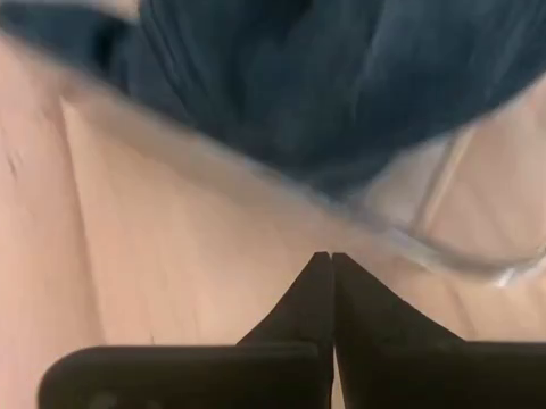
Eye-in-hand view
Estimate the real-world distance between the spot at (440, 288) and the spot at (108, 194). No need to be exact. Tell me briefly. Estimated: 17 cm.
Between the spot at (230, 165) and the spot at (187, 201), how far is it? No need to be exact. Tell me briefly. roughly 3 cm
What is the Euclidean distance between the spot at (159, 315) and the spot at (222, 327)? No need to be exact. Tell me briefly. roughly 3 cm
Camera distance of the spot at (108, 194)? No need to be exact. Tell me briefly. Maybe 20 cm.
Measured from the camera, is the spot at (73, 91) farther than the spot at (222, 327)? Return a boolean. true
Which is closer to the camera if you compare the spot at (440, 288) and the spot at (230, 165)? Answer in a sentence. That's the spot at (440, 288).
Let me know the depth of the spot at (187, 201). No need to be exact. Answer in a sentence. It's 19 cm away.
